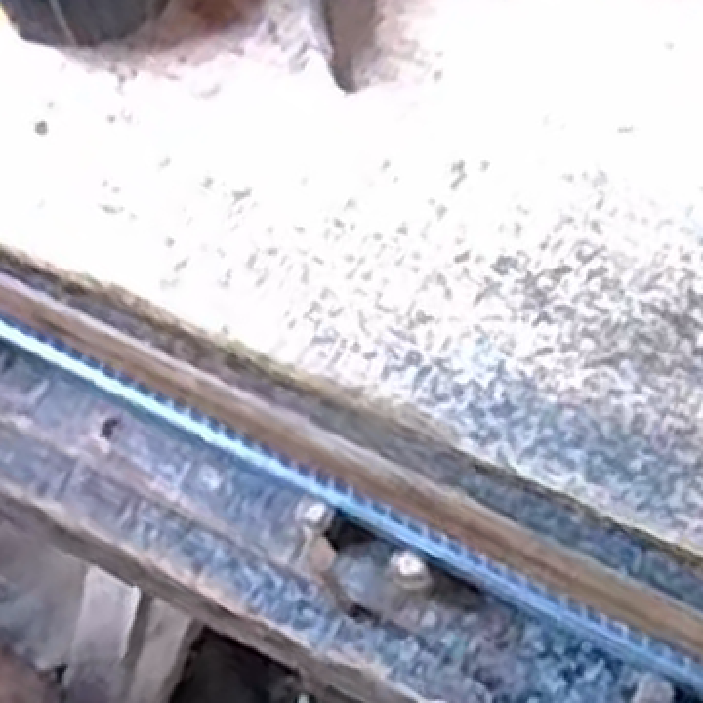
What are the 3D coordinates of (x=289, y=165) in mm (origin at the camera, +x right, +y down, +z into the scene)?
(-21, -64, 515)

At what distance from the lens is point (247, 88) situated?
530 mm

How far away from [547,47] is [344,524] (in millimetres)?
185

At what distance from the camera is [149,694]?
1243mm

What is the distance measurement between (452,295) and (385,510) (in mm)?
76

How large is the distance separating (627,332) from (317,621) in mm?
136

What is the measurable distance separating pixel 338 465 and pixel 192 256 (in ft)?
0.308

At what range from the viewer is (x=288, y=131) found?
0.520 meters

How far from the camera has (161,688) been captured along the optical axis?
125.7 centimetres

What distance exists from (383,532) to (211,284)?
10.6 cm

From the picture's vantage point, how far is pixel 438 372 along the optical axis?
48.3 centimetres

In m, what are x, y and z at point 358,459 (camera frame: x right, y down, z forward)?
(0.002, 0.034, 0.464)

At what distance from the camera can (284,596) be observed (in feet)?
1.557

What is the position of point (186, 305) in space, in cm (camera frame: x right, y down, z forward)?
(-5.5, -1.5, 50.5)

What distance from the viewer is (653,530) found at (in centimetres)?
45.4

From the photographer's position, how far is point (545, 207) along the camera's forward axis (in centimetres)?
49.8

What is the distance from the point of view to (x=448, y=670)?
45.8 centimetres
